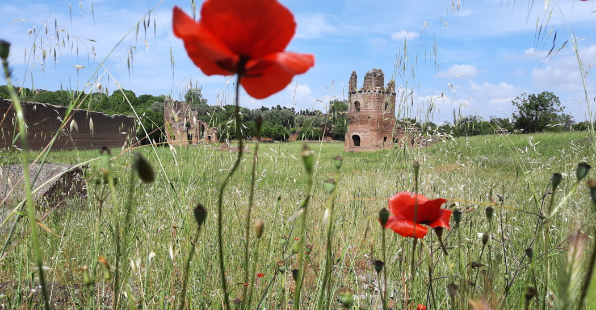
By what amount is the red poppy flower seen at (422, 217) deeper than the poppy petal seen at (274, 72)? I need it in centimeters. Roughly is fine.
12 centimeters
The surface at (260, 44) is how far from the camera? I need it in centimeters. Roughly is fine.
25 centimeters
Using depth, how far is the red poppy flower seen at (422, 217) from the surface at (296, 63)? I need it in centimeters. Roughly is fine.
21 centimeters
So how far away from us is the surface at (248, 42) in this picture? I need it in centimeters. Roughly is fine.
25 centimeters
From this vantage point, how far off is the surface at (296, 63)? I need it in centimeters. Roughly is fine.
24 centimeters
